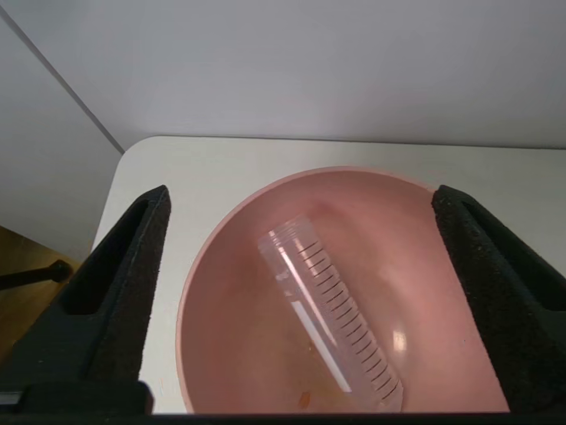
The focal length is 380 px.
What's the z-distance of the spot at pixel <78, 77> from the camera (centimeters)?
About 24.1 centimeters
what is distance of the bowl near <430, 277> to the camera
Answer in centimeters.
About 20.2 centimeters
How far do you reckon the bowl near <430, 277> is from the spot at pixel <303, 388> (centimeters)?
About 9.4 centimeters
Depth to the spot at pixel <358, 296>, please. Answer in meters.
About 0.225 meters
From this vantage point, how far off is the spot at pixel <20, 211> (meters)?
About 0.577 meters
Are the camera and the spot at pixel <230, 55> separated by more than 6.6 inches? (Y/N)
Y
